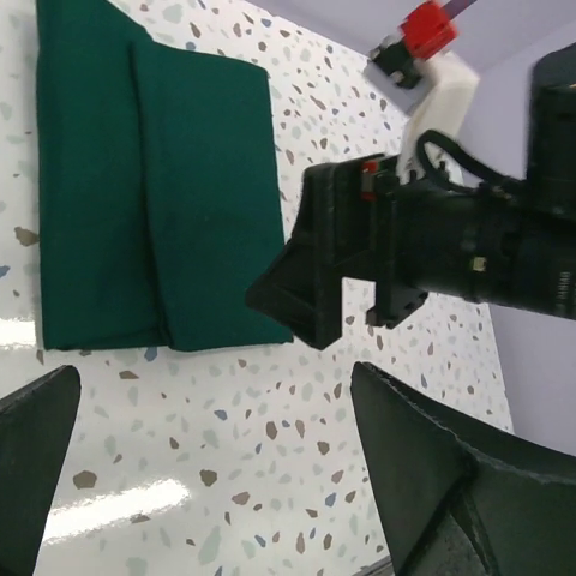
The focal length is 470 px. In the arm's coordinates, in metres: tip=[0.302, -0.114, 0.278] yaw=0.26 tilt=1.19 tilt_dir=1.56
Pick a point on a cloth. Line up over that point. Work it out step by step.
Cloth: at (160, 221)
Going straight down, the gripper lands at: (32, 395)
Offset right in the picture ≈ 0.084 m
Offset up in the picture ≈ 0.155 m
Picture right, in the arm's axes = (cos(yaw), sin(yaw)) = (cos(0.26), sin(0.26)) = (0.966, 0.257)
Picture up, in the arm's axes = (-sin(yaw), cos(yaw)) = (-0.257, 0.966)
Move = offset right × picture right + offset up × picture up = 0.084 × (0.966, 0.257) + 0.155 × (-0.257, 0.966) = (0.041, 0.171) m
Target = tip + move = (0.302, -0.114) + (0.041, 0.171) = (0.343, 0.057) m
Length of the move = √(0.041² + 0.171²) = 0.176 m
Lined up to begin with (within 0.02 m)? 0.176 ≥ 0.02, so no
